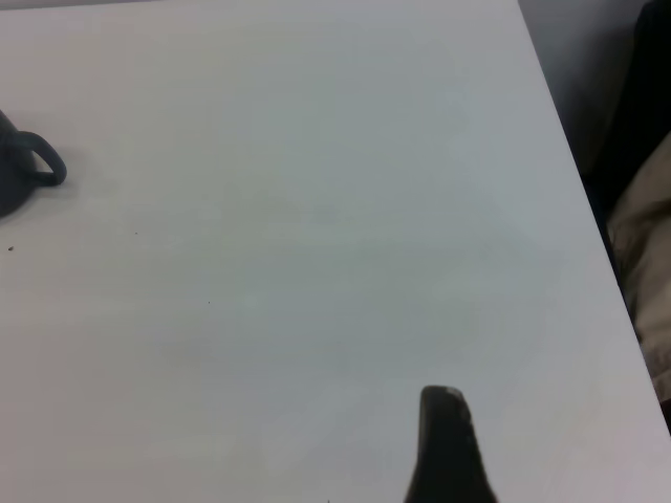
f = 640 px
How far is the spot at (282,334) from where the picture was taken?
50.6 cm
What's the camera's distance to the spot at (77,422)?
47.1 cm
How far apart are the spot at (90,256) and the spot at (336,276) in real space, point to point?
21.0 cm
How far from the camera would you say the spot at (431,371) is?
48.8 cm
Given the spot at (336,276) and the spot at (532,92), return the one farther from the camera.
The spot at (532,92)
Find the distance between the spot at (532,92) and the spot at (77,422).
50.9 cm
